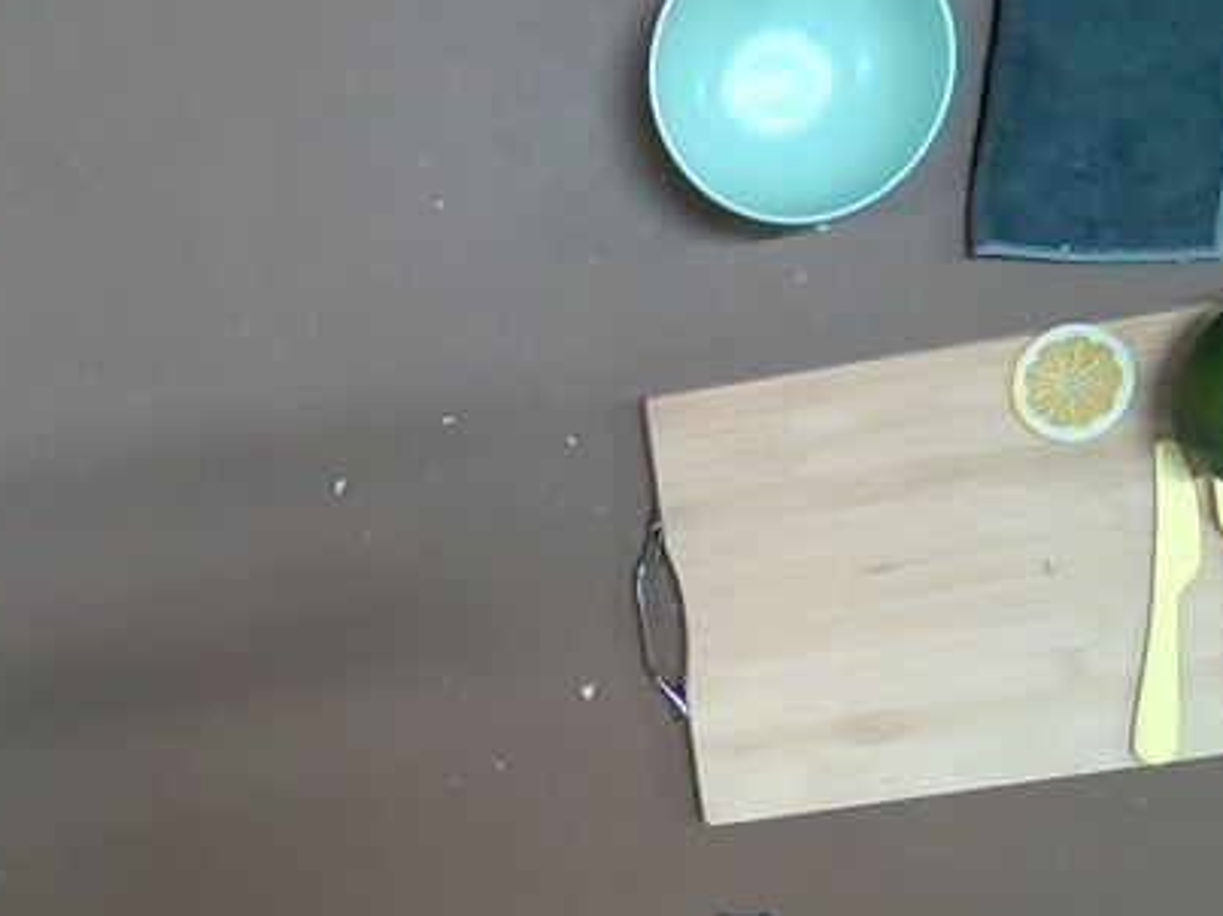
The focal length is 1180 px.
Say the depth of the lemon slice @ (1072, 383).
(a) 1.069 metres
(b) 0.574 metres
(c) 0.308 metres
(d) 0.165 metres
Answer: b
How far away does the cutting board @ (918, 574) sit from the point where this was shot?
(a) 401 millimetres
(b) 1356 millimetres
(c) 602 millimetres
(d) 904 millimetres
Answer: c
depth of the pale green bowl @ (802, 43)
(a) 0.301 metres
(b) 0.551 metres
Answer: b
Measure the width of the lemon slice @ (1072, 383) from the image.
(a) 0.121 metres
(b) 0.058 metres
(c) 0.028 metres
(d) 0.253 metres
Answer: b
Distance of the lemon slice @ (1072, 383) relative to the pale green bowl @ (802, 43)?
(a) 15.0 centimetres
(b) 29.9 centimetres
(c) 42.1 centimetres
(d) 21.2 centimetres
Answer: d
